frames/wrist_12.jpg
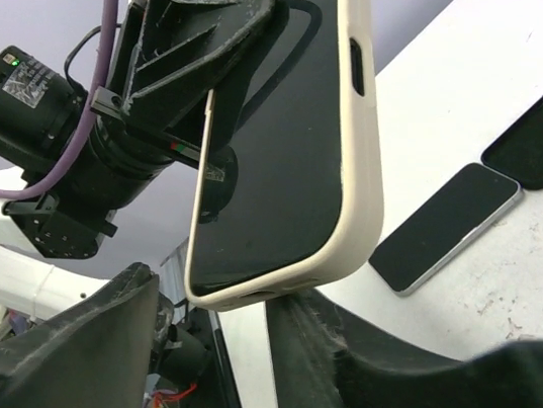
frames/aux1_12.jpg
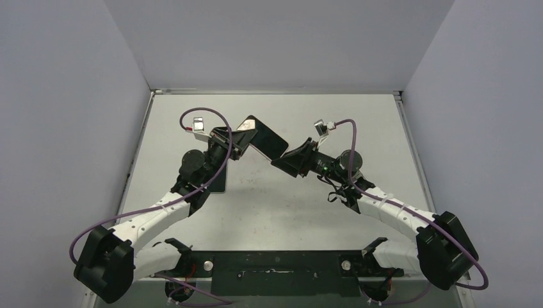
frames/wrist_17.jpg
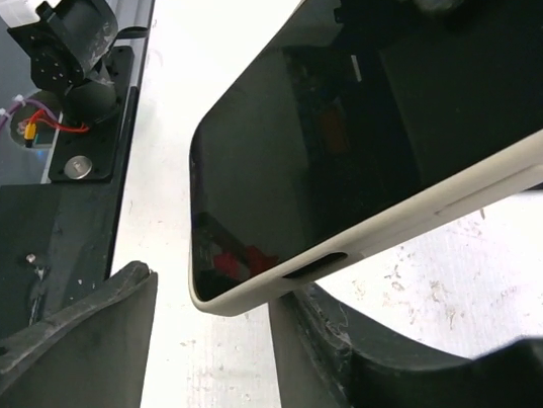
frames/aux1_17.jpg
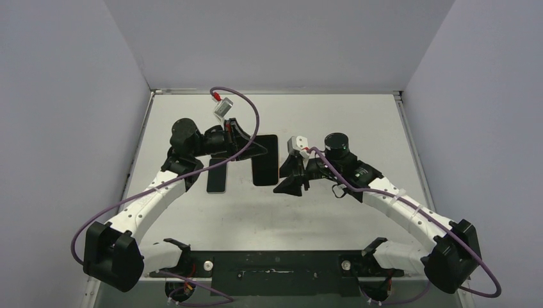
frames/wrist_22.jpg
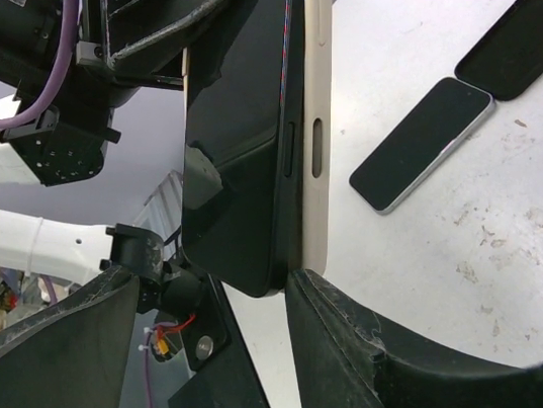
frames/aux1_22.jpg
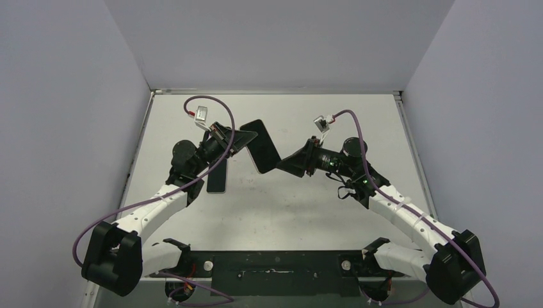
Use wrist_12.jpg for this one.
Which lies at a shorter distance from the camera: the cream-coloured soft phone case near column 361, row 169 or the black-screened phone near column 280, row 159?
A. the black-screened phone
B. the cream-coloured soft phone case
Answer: B. the cream-coloured soft phone case
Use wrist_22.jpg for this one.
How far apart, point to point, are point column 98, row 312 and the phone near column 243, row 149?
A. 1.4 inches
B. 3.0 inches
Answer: B. 3.0 inches
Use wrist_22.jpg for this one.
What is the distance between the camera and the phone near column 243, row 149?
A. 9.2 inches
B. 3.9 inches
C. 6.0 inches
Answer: C. 6.0 inches
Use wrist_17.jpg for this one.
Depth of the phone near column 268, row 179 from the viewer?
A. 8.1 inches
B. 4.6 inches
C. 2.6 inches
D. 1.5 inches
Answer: B. 4.6 inches
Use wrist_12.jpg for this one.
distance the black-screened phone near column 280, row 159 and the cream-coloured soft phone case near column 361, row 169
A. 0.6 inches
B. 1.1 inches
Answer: B. 1.1 inches
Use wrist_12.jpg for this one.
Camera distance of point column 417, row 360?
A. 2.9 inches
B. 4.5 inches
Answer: A. 2.9 inches
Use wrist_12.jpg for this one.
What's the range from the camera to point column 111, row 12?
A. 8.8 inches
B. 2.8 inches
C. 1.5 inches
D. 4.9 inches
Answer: A. 8.8 inches
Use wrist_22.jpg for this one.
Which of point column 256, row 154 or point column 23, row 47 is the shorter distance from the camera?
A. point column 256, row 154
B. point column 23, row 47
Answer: A. point column 256, row 154
